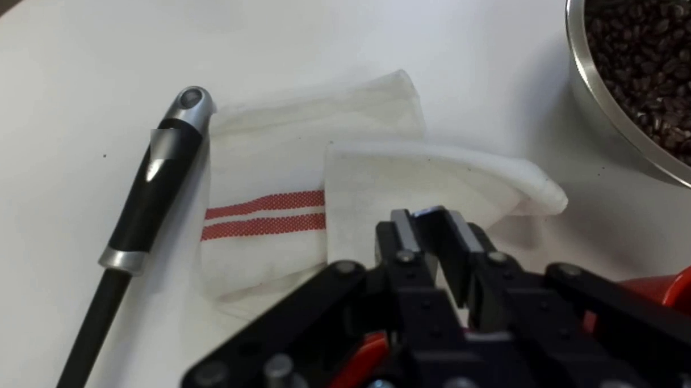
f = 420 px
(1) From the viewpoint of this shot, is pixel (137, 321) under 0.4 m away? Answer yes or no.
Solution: yes
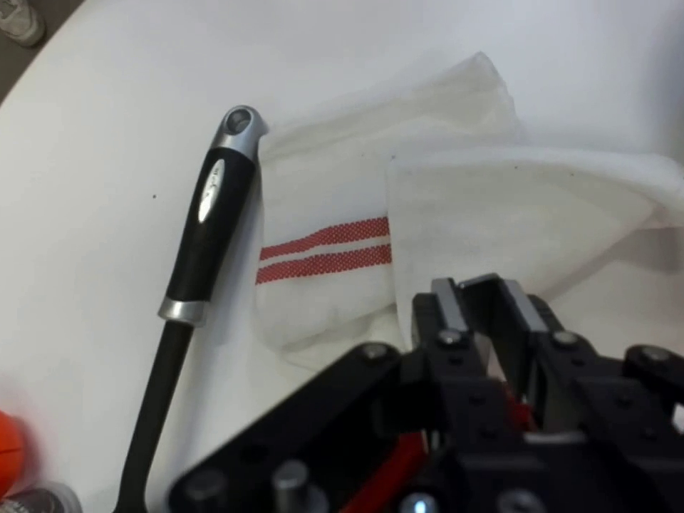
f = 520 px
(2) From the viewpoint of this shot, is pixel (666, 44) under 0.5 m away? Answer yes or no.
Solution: yes
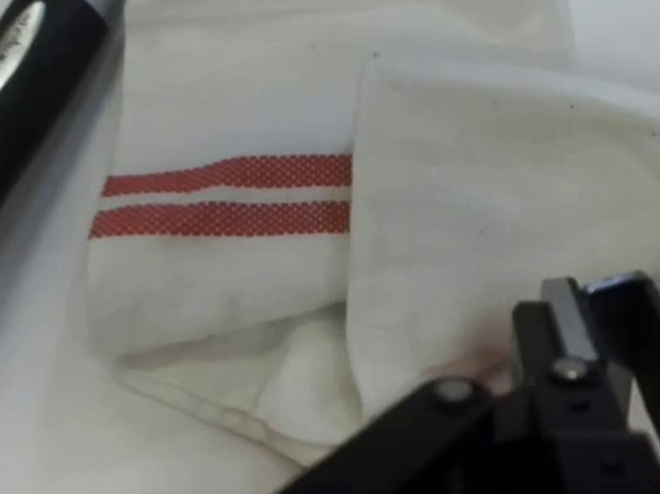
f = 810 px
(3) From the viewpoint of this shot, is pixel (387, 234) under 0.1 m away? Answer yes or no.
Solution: no
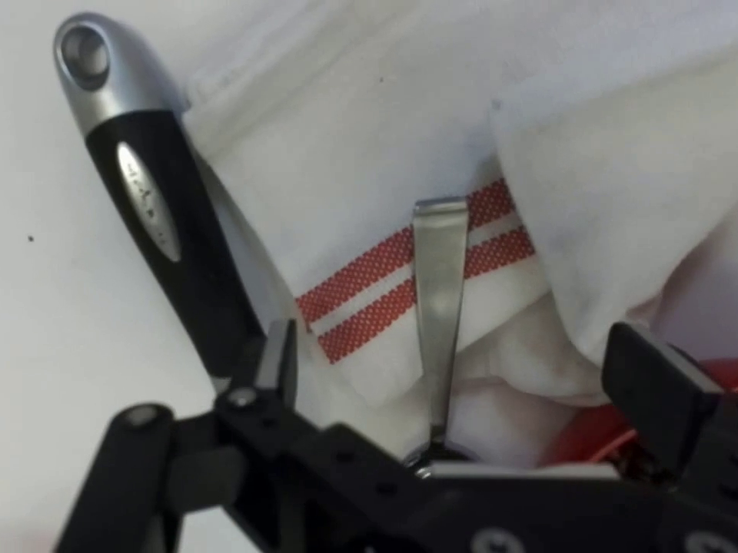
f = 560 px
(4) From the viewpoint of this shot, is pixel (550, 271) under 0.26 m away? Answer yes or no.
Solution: yes
